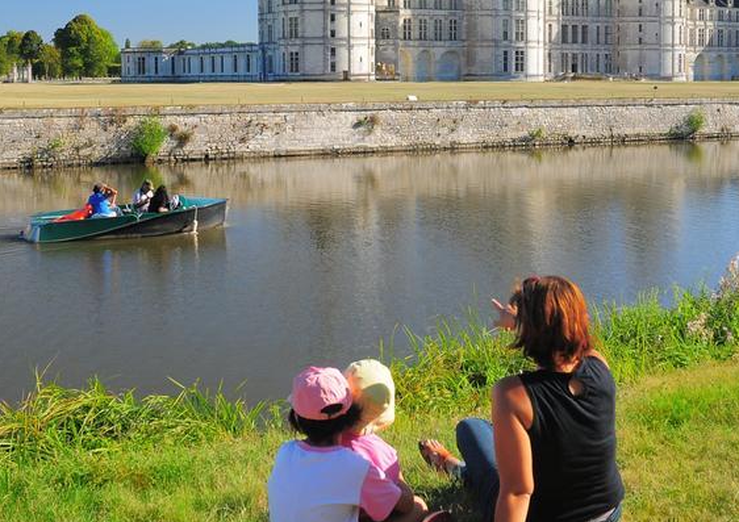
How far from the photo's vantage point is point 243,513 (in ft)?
16.4

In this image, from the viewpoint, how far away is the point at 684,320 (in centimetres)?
970

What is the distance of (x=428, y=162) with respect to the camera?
3136 cm

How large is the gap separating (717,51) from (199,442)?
248 ft

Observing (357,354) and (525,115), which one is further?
(525,115)

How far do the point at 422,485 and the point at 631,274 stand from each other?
32.2ft

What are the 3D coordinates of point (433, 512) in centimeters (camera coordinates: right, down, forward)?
(27, 106, 458)

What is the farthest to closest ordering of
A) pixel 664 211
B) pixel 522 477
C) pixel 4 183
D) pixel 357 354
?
pixel 4 183, pixel 664 211, pixel 357 354, pixel 522 477

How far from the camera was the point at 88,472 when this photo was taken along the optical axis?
19.7ft

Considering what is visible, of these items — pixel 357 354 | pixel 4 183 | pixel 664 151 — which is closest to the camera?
pixel 357 354

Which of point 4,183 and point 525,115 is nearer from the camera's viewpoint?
point 4,183

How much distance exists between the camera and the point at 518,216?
1999 cm

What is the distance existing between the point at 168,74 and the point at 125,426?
229ft

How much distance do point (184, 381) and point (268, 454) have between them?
4.03 meters

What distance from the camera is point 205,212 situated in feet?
61.1

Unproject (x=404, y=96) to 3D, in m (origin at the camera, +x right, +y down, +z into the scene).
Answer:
(1.39, -6.55, 42.16)

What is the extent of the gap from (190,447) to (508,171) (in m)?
22.4

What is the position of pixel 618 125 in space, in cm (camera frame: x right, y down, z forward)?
(903, -491, 3788)

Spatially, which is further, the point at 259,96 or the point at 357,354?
the point at 259,96

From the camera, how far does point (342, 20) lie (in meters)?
59.8

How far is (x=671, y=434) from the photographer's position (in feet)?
18.2

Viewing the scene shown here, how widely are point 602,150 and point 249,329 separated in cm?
2510

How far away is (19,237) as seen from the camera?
18.3 metres
